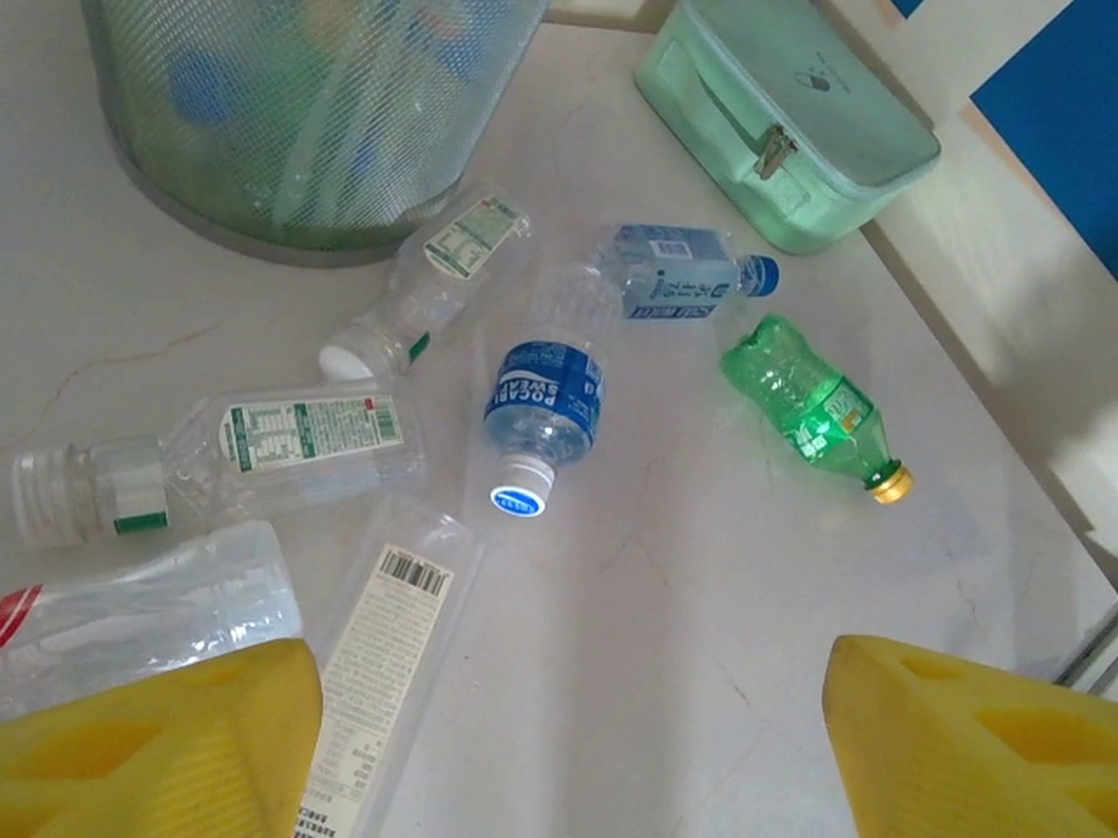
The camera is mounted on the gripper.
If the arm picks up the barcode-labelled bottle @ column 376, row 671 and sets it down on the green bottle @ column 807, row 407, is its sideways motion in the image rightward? Yes
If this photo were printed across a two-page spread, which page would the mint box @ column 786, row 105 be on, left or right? Right
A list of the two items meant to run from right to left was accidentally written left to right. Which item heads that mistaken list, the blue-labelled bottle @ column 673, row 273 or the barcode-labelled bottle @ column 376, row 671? The barcode-labelled bottle
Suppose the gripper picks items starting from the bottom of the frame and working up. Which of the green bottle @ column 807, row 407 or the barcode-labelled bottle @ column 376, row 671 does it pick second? The green bottle
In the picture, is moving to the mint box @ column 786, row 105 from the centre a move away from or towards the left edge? Away from
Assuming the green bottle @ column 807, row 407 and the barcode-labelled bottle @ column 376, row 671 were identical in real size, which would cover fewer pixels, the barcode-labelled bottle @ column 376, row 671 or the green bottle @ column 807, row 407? The green bottle
